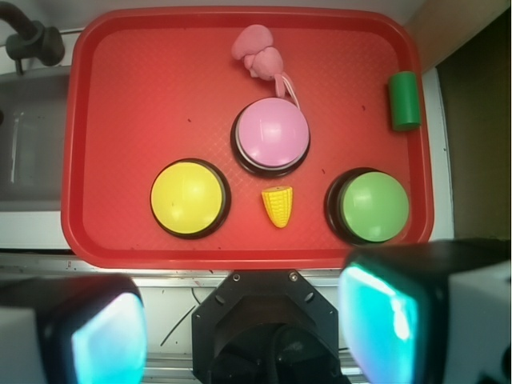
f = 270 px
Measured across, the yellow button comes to 7 cm.
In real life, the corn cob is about 4 cm long.
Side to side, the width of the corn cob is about 3 cm.
